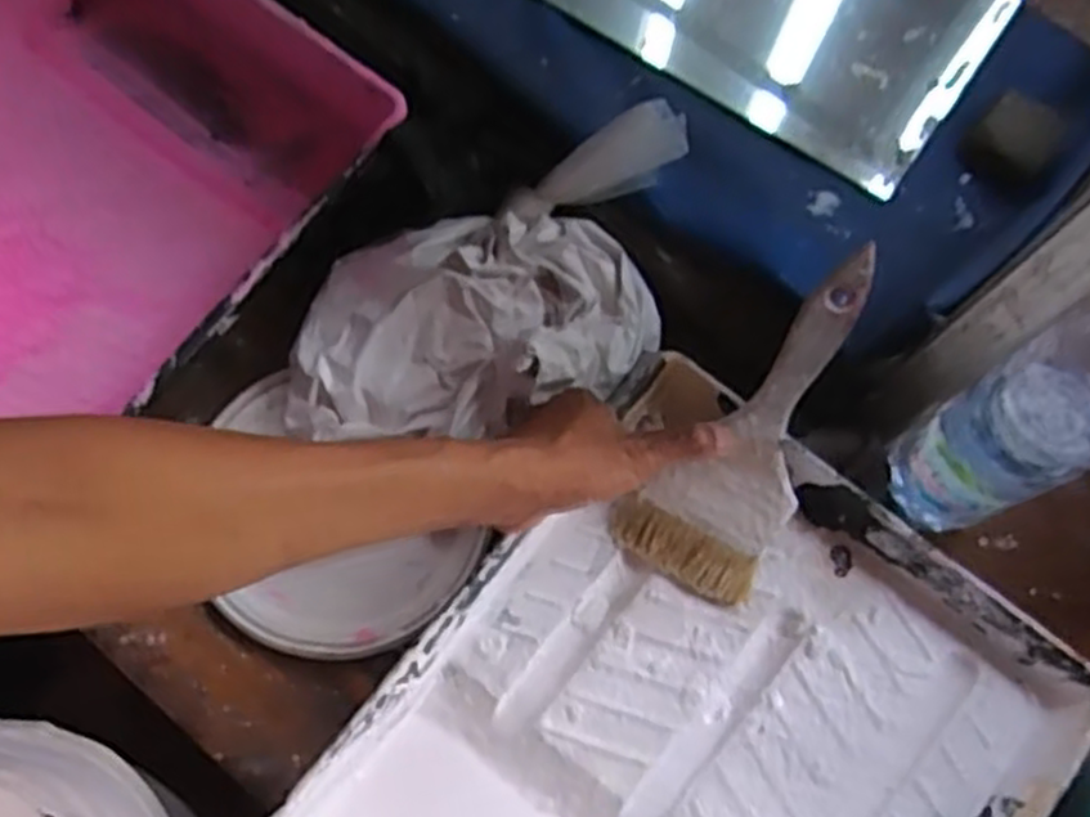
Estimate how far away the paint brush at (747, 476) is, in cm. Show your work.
Edges: (875, 250), (609, 532)
Actual span across the view: about 20.2 cm
Apparent span = sqrt((875 - 609)^2 + (532 - 250)^2) = 388 px
Focal length: about 980 px
Depth = focal length * actual span / apparent span = 980 * 20.2 / 388 = 51.0 cm
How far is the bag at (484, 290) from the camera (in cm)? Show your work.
Edges: (289, 362), (686, 152)
Actual span across the view: about 26.0 cm
Apparent span = sqrt((686 - 289)^2 + (362 - 152)^2) = 449 px
Depth = focal length * actual span / apparent span = 980 * 26.0 / 449 = 56.7 cm
